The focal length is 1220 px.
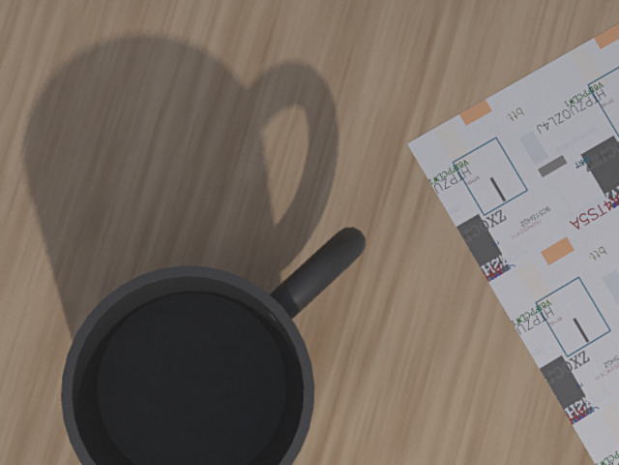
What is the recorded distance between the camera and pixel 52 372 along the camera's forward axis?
1.366ft

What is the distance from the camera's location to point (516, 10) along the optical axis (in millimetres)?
444

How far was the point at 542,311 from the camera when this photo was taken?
432mm

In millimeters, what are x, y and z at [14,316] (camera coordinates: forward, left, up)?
(417, 101, -29)

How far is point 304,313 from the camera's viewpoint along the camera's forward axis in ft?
1.40

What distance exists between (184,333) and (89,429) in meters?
0.06

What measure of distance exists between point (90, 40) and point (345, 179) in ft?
0.34

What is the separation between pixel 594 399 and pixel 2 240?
0.21 m

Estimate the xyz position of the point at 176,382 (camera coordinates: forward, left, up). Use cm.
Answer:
(41.5, 4.5, -5.1)

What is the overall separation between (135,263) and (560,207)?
15.1 cm

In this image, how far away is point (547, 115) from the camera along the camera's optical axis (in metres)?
0.44

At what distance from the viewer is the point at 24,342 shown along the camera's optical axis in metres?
0.42

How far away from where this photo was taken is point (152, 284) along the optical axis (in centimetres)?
34.7

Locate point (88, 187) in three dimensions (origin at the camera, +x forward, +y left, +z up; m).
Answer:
(0.424, 0.077, 0.016)

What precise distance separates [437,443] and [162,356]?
0.327 ft

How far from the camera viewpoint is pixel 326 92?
435 millimetres

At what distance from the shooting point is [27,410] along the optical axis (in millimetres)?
414
